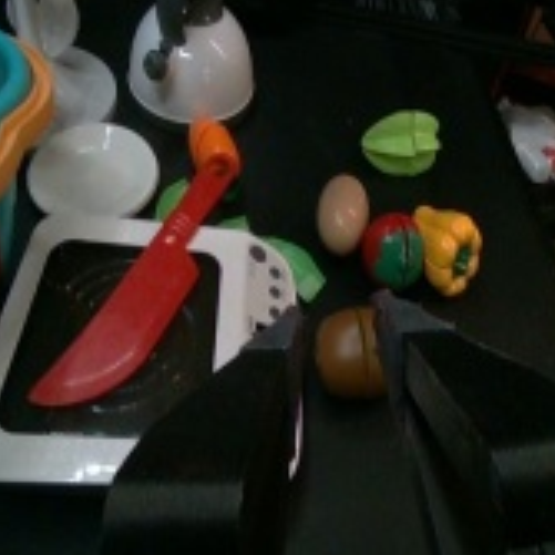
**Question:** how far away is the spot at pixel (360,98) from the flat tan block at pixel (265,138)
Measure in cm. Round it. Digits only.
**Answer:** Can't see any flat tan block

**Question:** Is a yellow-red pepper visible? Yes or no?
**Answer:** Yes

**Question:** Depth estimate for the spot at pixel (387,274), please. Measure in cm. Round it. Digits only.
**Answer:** 43

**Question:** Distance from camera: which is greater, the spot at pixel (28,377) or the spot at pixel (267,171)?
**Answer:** spot at pixel (267,171)

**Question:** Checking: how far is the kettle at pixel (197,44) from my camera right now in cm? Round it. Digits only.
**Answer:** 50

